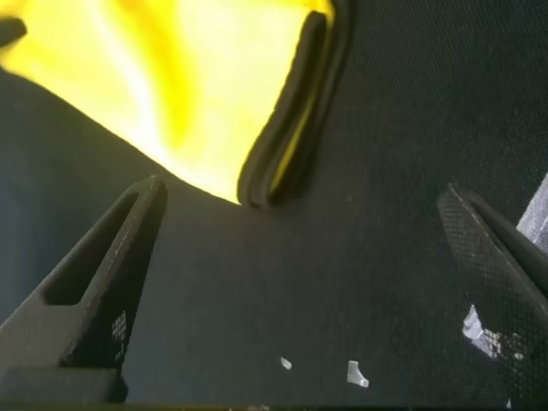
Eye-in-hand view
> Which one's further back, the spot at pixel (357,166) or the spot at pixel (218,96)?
The spot at pixel (218,96)
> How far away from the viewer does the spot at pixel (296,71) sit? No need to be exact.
22 centimeters
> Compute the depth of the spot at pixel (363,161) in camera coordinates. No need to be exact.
21 centimeters
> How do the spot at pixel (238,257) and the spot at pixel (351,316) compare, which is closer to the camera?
The spot at pixel (351,316)
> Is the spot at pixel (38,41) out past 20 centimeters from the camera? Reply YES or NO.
YES
